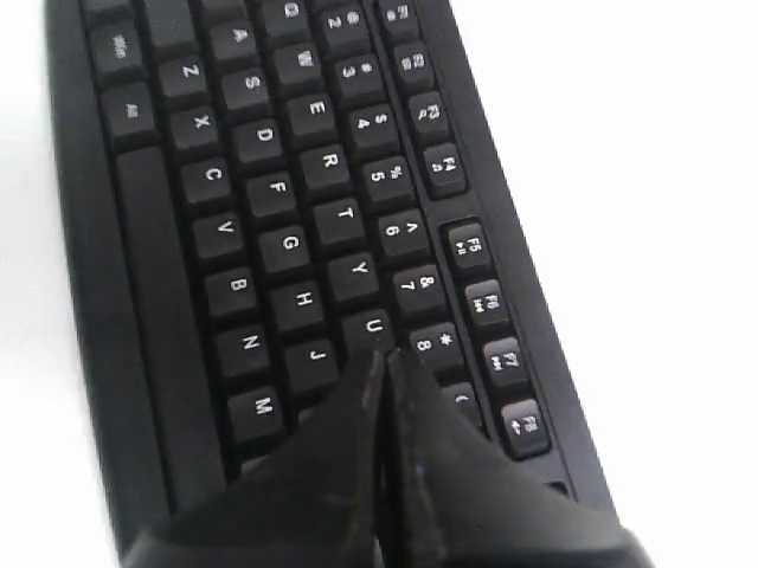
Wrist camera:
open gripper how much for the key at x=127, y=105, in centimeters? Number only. 1.6
